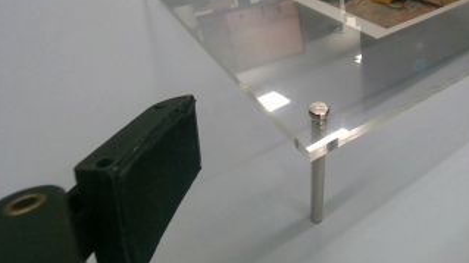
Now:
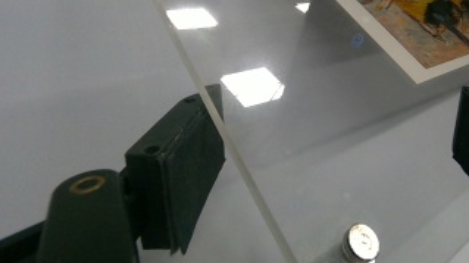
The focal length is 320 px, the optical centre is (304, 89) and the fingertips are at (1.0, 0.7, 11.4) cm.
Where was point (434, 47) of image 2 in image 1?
[397, 15]
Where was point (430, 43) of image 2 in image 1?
[393, 14]
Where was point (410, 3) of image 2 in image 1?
out of view
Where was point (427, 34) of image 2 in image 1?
[392, 9]
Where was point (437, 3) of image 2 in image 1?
out of view
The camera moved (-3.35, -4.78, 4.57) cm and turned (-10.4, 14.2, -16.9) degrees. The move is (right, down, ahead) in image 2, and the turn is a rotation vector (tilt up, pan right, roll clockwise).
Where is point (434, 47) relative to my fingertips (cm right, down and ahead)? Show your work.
In image 1: (397, 15)
Lens distortion: small
Without the rotation = (397, 15) rotated by (10.4, -14.2, 16.9) degrees = (345, -24)
Parallax in x = 345 - 434 = -89 px
Pixels from centre = 345 - 304 = 41 px
Depth = (focal length * move right - pixels from centre * move ahead) / parallax = (320 * (-3.35) - 41 * 4.57) / (-89) = (-1072 - 187.37) / (-89) = -1259.37 / (-89) = 14.2 cm
Right of the camera = (x - centre x) * depth / focal length = (434 - 304) * 14.2 / 320 = 5.8 cm
Down from the camera = (y - centre y) * depth / focal length = (47 - 89) * 14.2 / 320 = -1.9 cm
Offset = (right, down, depth) - fingertips = (5.8, -1.9, 14.2) - (1.0, 0.7, 11.4) = (4.8, -2.6, 2.8) cm
Between the fingers? no
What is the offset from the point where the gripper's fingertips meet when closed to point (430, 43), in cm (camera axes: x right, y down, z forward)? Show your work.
In image 1: (393, 14)
Lens distortion: small
Without the rotation = (393, 14) rotated by (10.4, -14.2, 16.9) degrees = (341, -27)
Parallax in x = 341 - 430 = -89 px
Pixels from centre = 341 - 304 = 37 px
Depth = (focal length * move right - pixels from centre * move ahead) / parallax = (320 * (-3.35) - 37 * 4.57) / (-89) = (-1072 - 169.09) / (-89) = -1241.09 / (-89) = 13.9 cm
Right of the camera = (x - centre x) * depth / focal length = (430 - 304) * 13.9 / 320 = 5.5 cm
Down from the camera = (y - centre y) * depth / focal length = (43 - 89) * 13.9 / 320 = -2.0 cm
Offset = (right, down, depth) - fingertips = (5.5, -2.0, 13.9) - (1.0, 0.7, 11.4) = (4.5, -2.7, 2.5) cm
Between the fingers? no
